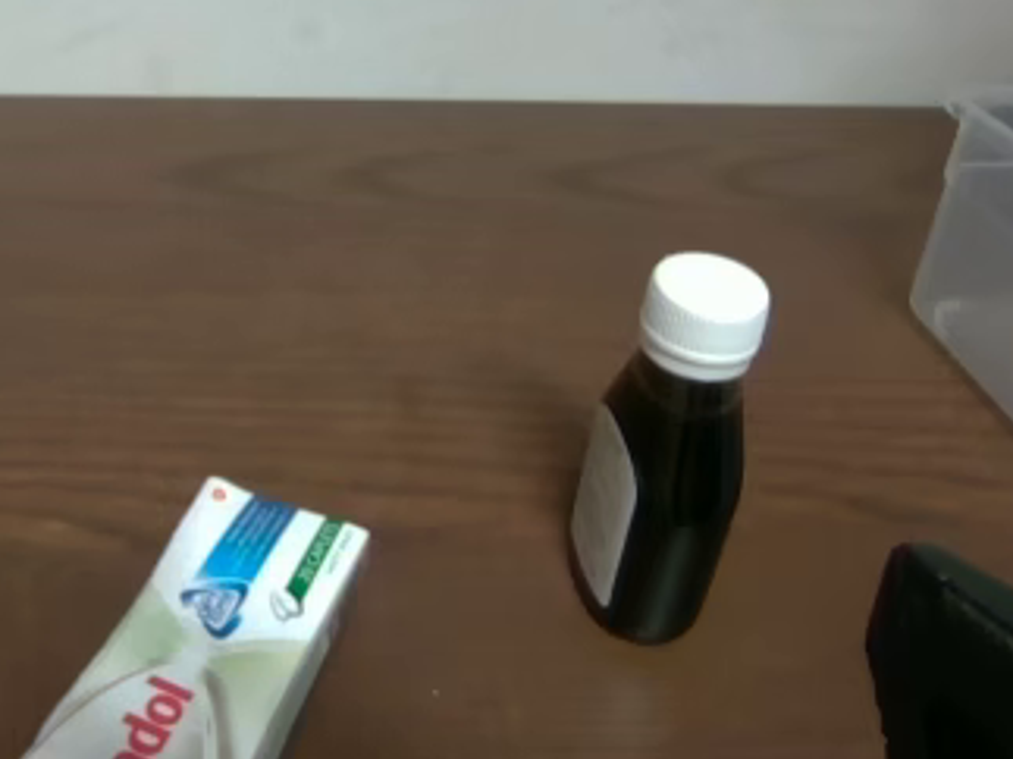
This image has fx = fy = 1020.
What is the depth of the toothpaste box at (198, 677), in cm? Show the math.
True size ≈ 4.9 cm
Edge pixels: (121, 626), (285, 736)
Size in the image = √((285 − 121)² + (736 − 626)²) = 197 px
Depth = focal length × true size ÷ size in the image = 1020 × 4.9 ÷ 197 = 25.4 cm
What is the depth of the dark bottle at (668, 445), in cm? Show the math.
True size ≈ 4.0 cm
Edge pixels: (591, 428), (740, 462)
Size in the image = √((740 − 591)² + (462 − 428)²) = 153 px
Depth = focal length × true size ÷ size in the image = 1020 × 4.0 ÷ 153 = 26.7 cm
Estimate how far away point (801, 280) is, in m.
0.470
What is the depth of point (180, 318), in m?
0.427
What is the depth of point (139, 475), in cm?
34.8
